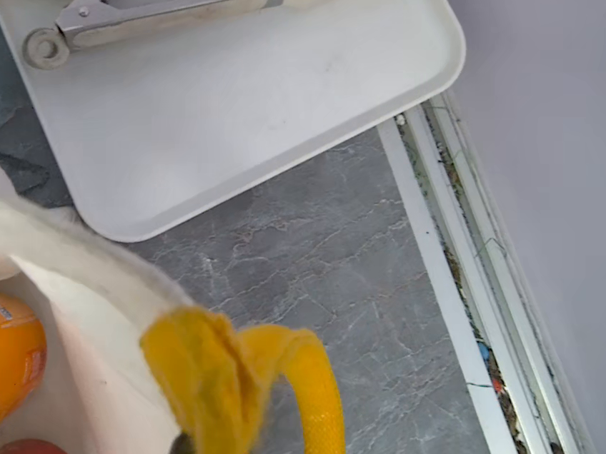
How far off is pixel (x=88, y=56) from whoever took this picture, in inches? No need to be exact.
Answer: 11 inches
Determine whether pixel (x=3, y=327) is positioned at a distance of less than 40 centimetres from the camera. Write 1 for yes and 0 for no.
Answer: 1
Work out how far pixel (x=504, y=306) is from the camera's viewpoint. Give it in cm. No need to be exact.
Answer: 38 centimetres
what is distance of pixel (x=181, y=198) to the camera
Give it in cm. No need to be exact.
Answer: 29 centimetres
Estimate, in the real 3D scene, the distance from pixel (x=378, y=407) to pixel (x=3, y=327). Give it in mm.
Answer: 219 millimetres
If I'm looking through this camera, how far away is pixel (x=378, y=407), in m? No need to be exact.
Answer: 0.31 metres
